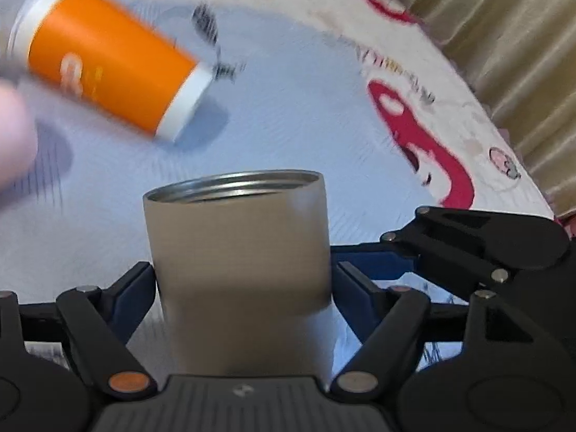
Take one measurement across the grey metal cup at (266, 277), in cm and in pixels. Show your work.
Actual size ≈ 6.2 cm
Endpoints: (157, 285), (331, 273)
Size in the image = sqrt((331 - 157)^2 + (285 - 273)^2) = 174 px
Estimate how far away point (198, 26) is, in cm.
39.0
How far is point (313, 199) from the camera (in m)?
0.126
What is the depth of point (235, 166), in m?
0.299
